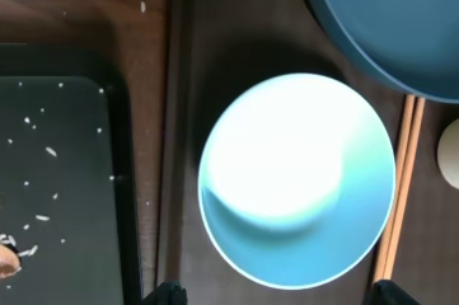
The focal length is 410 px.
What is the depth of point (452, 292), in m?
0.333
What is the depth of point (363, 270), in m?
0.301
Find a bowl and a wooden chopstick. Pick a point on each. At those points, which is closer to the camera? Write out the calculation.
Bowl: pixel (298, 176), depth ≈ 27.4 cm
Wooden chopstick: pixel (413, 109), depth ≈ 31.0 cm
Compare the depths: 27.4 < 31.0
Answer: bowl
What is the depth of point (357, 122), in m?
0.251
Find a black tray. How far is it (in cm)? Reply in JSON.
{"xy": [74, 290], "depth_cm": 23.1}
